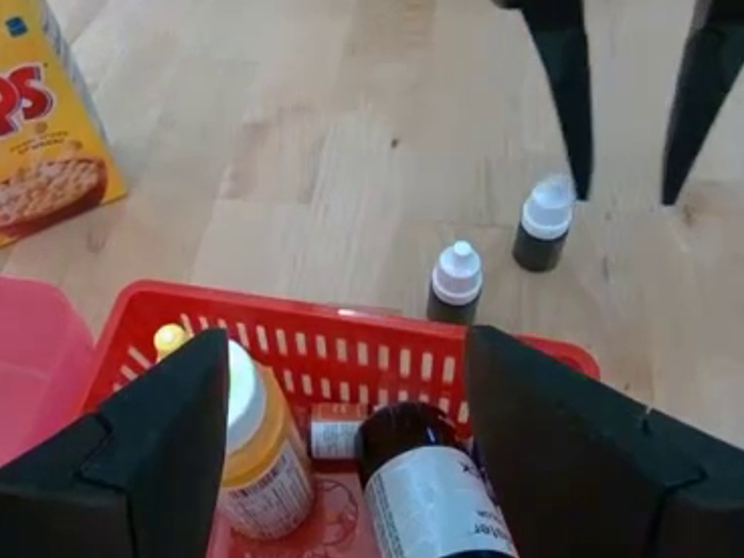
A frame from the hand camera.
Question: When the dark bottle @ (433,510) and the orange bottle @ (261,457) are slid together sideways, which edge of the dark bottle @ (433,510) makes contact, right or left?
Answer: left

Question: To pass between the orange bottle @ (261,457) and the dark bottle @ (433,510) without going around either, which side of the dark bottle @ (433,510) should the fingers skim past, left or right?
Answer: left

